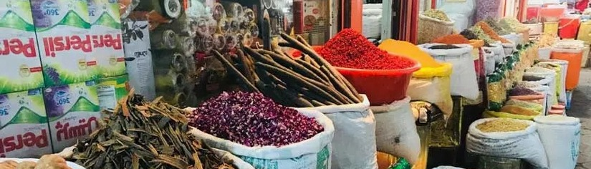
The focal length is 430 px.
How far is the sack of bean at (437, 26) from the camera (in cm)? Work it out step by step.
Edges: (417, 30), (453, 30)
Actual size ~ 27.9 cm
Size in pixels = 453 - 417 = 36 px
Distance from the camera = focal length * actual size / size in pixels = 430 * 27.9 / 36 = 333.2 cm
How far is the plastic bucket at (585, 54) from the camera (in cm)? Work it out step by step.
Edges: (587, 44), (585, 67)
Actual size ~ 38.5 cm
Size in pixels = sqrt((587 - 585)**2 + (67 - 44)**2) = 23 px
Distance from the camera = focal length * actual size / size in pixels = 430 * 38.5 / 23 = 719.8 cm
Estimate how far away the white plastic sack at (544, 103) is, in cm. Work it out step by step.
Edges: (539, 86), (548, 113)
Actual size ~ 25.3 cm
Size in pixels = sqrt((548 - 539)**2 + (113 - 86)**2) = 28 px
Distance from the camera = focal length * actual size / size in pixels = 430 * 25.3 / 28 = 388.5 cm
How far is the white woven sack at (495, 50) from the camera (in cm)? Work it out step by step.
Edges: (490, 43), (503, 57)
Actual size ~ 15.9 cm
Size in pixels = sqrt((503 - 490)**2 + (57 - 43)**2) = 19 px
Distance from the camera = focal length * actual size / size in pixels = 430 * 15.9 / 19 = 359.8 cm
